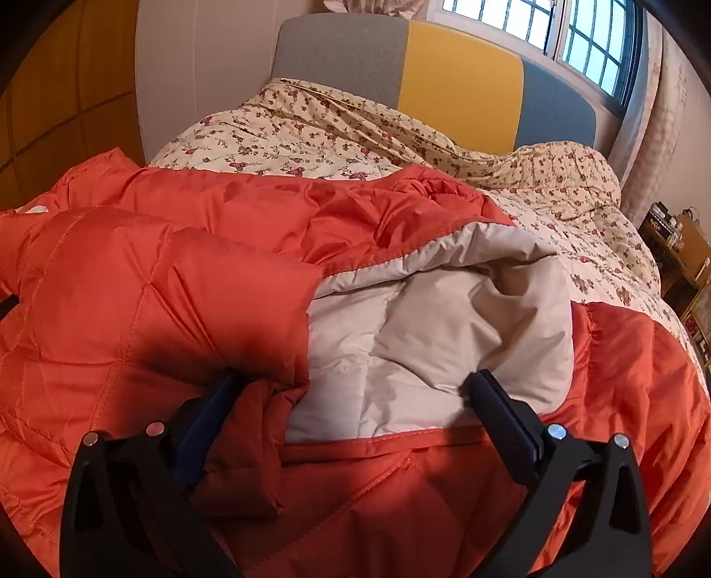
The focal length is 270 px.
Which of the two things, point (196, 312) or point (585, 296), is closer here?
point (196, 312)

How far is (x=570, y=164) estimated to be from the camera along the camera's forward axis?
2.005ft

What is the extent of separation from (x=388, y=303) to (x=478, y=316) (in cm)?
4.0

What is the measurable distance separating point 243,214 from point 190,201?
3.6cm

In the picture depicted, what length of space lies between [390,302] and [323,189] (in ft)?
0.259

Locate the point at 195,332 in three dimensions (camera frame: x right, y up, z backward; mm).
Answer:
(-60, -13, -90)

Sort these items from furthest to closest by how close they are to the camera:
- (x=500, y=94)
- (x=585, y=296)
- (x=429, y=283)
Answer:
(x=500, y=94) > (x=585, y=296) > (x=429, y=283)

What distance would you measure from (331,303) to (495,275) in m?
0.076

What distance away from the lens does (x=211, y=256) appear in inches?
3.77

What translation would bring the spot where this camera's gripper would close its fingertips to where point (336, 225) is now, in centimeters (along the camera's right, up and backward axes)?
(-1.1, 7.5, -1.3)

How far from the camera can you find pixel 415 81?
0.568 metres

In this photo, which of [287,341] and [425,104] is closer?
[287,341]

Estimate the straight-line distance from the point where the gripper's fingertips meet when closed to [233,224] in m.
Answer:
0.099

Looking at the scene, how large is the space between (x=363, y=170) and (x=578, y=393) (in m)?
0.406

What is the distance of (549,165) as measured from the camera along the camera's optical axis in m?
0.634

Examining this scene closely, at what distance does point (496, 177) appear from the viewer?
2.107 feet

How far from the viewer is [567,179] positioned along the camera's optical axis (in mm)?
636

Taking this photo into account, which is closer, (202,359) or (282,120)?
(202,359)

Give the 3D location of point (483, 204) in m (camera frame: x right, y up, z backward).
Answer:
(0.088, 0.064, -0.164)

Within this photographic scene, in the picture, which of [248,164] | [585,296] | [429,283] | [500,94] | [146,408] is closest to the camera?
[146,408]

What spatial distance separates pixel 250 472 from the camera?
0.221 ft

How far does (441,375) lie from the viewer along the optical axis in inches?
3.96

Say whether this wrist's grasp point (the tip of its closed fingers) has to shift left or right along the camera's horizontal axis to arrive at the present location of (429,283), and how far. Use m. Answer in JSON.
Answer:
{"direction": "right", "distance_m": 0.031}

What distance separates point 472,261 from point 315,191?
3.72 inches

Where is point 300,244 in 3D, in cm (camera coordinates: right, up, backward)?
(-2.8, 2.8, -13.8)

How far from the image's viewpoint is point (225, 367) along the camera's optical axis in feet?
0.316

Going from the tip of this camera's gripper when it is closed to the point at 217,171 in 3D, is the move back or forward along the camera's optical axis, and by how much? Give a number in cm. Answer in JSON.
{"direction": "forward", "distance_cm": 22.3}
